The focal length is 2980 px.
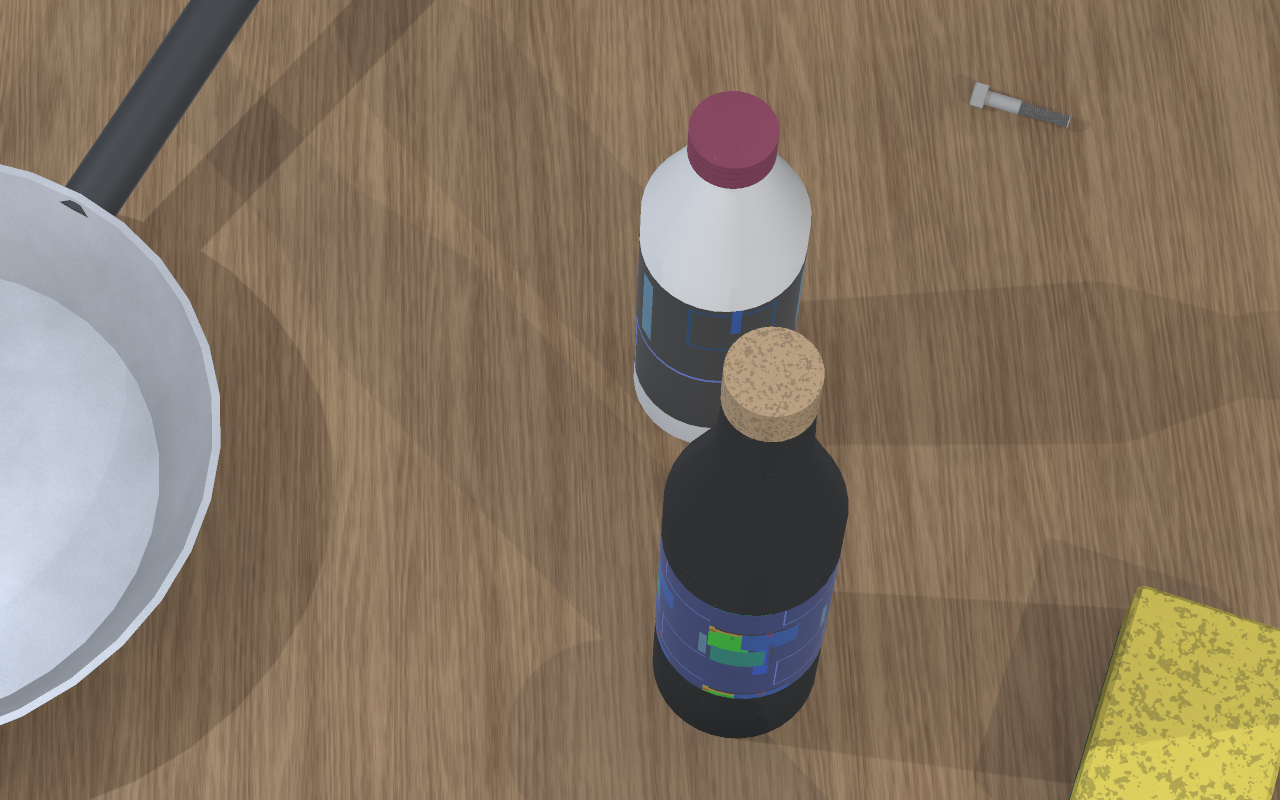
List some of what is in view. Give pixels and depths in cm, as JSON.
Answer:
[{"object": "bolt", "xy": [1014, 105], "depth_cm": 118.9}]

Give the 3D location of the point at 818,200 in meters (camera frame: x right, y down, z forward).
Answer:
(0.070, -0.079, 1.175)

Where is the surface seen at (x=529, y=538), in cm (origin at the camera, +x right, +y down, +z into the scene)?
(-4.1, 5.1, 110.8)

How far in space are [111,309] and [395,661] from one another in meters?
0.176

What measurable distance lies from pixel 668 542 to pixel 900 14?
33.5 centimetres

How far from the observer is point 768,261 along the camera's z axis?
1.013 meters

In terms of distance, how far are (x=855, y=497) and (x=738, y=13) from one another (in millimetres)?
220

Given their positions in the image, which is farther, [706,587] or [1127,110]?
[1127,110]

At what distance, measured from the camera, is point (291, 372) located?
113.6 cm

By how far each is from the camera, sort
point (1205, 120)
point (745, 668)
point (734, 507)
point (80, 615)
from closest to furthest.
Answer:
point (734, 507), point (745, 668), point (80, 615), point (1205, 120)

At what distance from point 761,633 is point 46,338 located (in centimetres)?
32.2

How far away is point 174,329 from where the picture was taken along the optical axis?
1103 millimetres

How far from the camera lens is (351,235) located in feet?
3.818

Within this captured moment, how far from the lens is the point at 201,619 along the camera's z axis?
42.92 inches

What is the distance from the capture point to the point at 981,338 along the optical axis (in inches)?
45.25

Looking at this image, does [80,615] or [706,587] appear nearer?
[706,587]

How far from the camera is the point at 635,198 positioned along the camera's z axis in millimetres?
1174

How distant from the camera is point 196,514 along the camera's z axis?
3.477 ft
